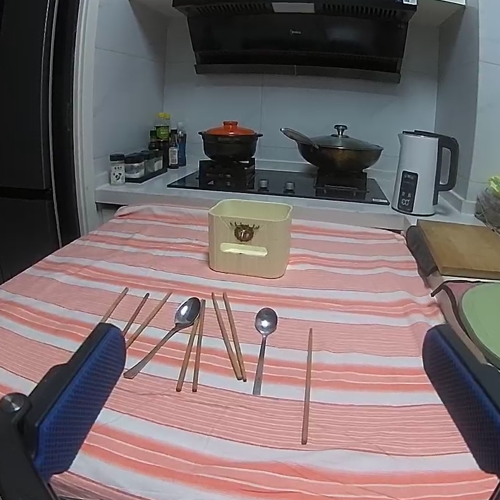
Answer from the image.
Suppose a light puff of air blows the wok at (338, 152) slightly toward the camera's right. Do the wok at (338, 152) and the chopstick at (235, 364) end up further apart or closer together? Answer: further apart
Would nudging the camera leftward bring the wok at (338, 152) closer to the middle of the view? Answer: no
